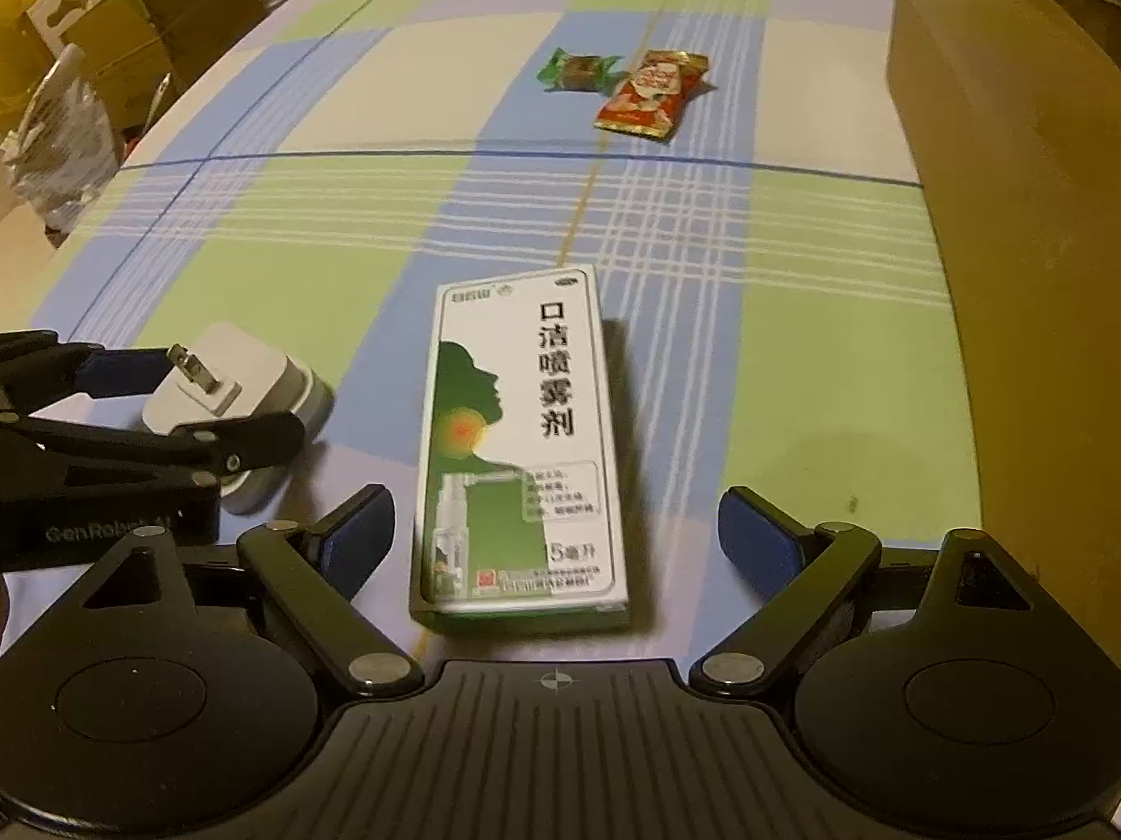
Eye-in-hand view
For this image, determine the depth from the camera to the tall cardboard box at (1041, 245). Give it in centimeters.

12 cm

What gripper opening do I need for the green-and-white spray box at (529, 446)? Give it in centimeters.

5 cm

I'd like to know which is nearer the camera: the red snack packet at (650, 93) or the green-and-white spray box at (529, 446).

the green-and-white spray box

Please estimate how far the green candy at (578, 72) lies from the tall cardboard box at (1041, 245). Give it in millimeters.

258 mm

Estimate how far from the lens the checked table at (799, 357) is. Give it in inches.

8 in

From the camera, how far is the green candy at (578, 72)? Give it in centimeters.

31 cm

